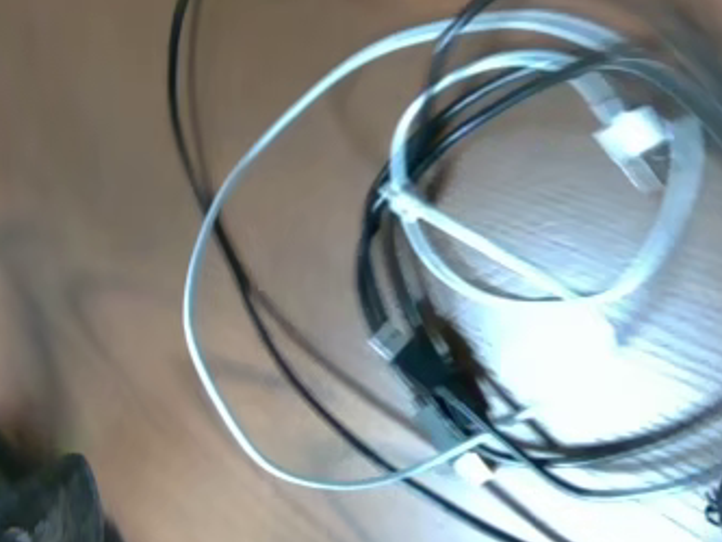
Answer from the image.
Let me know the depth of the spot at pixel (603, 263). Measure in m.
About 0.253 m.
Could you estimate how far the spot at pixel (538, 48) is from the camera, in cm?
That's 24.9 cm.
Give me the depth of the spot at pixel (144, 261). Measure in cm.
The camera is 41.1 cm from the spot at pixel (144, 261).
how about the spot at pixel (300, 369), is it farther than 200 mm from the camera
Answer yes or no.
Yes
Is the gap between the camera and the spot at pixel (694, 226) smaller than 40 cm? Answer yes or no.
Yes
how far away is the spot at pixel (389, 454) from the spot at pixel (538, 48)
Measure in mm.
Roughly 193 mm in a straight line.
